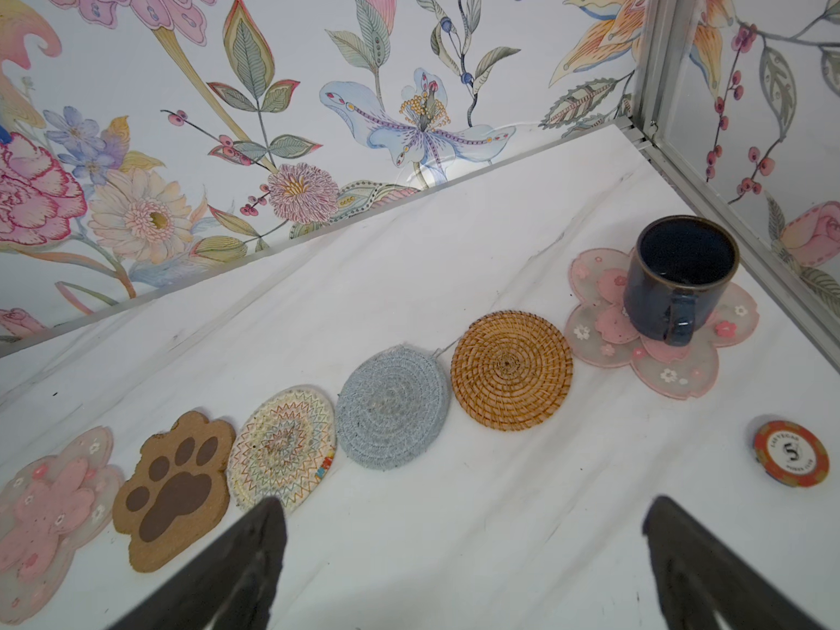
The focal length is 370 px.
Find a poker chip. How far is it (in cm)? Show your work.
Position in the image: (791, 452)
Endpoints: (766, 472), (816, 436)
Size in the image = √((816 - 766)² + (472 - 436)²) = 62 px
Real size ≈ 4.2 cm
Distance from the camera = focal length × real size / size in the image = 370 × 4.2 / 62 = 25.1 cm
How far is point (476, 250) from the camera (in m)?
0.409
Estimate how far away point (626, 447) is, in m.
0.275
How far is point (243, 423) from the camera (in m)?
0.361
